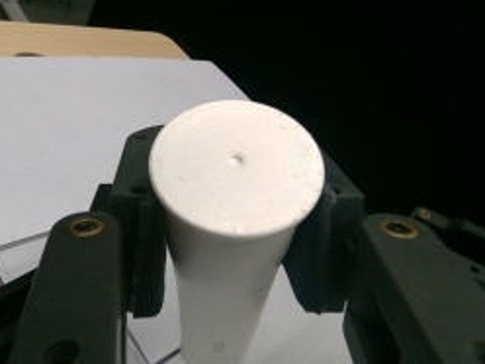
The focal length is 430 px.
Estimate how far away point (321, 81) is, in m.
0.905
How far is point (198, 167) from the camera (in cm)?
8.6
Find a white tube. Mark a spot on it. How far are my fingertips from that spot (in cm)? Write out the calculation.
Where the fingertips would meet: pixel (225, 168), depth ≈ 11.2 cm
White tube: pixel (233, 220), depth ≈ 7.9 cm
Ahead = object depth - fingertip depth = 7.9 - 11.2 = -3.3 cm
Right of the fingertips ≈ -0.1 cm
Down from the fingertips ≈ 0.9 cm
Total distance = √(ahead² + right² + down²) = √((-3.3)² + (-0.1)² + 0.9²) = 3.4 cm
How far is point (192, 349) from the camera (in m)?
0.136
